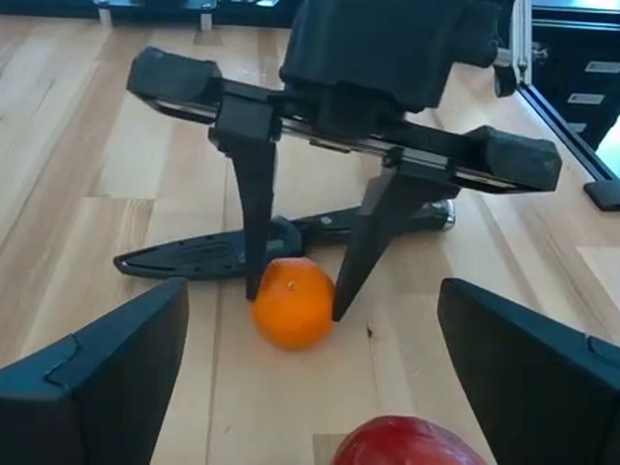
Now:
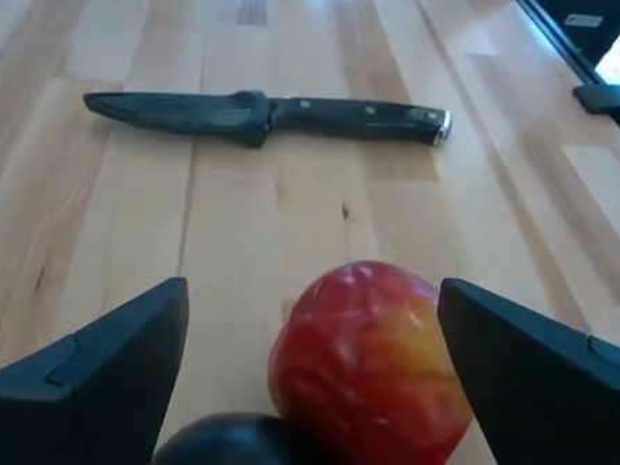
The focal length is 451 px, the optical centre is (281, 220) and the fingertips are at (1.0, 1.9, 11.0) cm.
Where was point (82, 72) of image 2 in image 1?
[114, 191]
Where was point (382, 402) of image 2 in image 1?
out of view
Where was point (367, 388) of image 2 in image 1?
out of view
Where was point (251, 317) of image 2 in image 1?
[281, 452]
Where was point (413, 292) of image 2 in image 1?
[444, 456]
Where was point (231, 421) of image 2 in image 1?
out of view
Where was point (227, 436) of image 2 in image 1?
out of view
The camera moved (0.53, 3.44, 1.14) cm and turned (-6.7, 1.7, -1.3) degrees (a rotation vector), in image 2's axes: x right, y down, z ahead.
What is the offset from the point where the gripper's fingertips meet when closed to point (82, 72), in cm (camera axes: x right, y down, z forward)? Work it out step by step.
Match in image 1: (114, 191)
Lens distortion: small
Without the rotation = (114, 191) rotated by (6.7, -1.7, 1.3) degrees = (97, 133)
Parallax in y = 133 − 72 = 61 px
Pixels from centre = 133 − 220 = -87 px
Depth = (focal length × move down − pixels from centre × move ahead) / parallax = (451 × 3.44 − (-87) × 1.14) / 61 = (1551.44 − (-99.18)) / 61 = 1650.62 / 61 = 27.1 cm
Right of the camera ≈ -12.0 cm
Down from the camera ≈ -9.0 cm
Offset = (right, down, depth) − fingertips = (-12.0, -9.0, 27.1) − (1.0, 1.9, 11.0) = (-13.0, -10.9, 16.1) cm
Would the fingertips close on that exact spot? no
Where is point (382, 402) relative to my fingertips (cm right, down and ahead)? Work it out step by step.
Match in image 1: out of view, so can't triangulate
Depth by eye ≈ 10.9 cm
Right of the camera = (x − centre x) × depth / focal length = (382 − 281) × 10.9 / 451 = 2.4 cm
Down from the camera = (y − centre y) × depth / focal length = (402 − 220) × 10.9 / 451 = 4.4 cm
Offset = (right, down, depth) − fingertips = (2.4, 4.4, 10.9) − (1.0, 1.9, 11.0) = (1.4, 2.5, -0.1) cm
Would the fingertips close on that exact spot? no
